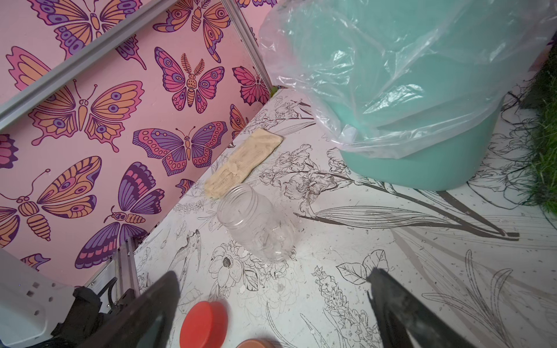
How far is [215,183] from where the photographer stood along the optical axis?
1.799ft

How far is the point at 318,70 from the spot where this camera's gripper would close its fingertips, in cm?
16.1

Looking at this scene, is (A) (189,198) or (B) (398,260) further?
(A) (189,198)

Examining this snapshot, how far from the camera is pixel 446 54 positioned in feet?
0.436

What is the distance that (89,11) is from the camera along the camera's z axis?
18.48 inches

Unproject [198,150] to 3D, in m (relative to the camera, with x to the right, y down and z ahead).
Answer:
(-0.270, -0.067, 0.703)

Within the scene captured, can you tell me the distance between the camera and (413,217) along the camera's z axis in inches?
10.50

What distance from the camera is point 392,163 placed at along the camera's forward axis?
25.6cm

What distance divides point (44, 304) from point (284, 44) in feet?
1.500

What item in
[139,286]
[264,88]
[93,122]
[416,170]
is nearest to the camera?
[416,170]

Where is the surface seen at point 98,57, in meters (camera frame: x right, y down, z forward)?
(-0.427, -0.258, 0.476)

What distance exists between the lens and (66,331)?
29.0 centimetres

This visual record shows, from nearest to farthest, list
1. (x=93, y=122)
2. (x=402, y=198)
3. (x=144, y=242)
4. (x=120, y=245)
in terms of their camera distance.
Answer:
(x=402, y=198) < (x=93, y=122) < (x=144, y=242) < (x=120, y=245)

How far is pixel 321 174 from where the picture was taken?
396 millimetres

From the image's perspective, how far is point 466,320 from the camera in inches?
7.51

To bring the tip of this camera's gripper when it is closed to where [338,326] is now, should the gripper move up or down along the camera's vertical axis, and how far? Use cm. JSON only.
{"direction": "down", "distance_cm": 12.5}

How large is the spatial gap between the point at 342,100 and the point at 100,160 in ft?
2.146

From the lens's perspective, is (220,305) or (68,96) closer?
(220,305)

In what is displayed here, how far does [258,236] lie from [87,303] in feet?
1.070

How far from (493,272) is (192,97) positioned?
74.5cm

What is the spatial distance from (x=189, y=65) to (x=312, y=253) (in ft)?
2.066

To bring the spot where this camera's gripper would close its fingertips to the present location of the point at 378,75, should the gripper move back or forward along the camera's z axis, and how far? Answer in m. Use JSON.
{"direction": "forward", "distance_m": 0.064}

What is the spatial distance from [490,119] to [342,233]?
0.674ft

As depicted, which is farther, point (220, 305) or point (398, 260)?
point (220, 305)

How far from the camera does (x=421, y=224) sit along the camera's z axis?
257 mm

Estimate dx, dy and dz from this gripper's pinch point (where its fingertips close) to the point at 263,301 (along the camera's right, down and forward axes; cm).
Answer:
(-1.6, 13.7, 20.5)

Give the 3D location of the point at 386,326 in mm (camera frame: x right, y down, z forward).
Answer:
(49, 62, 84)
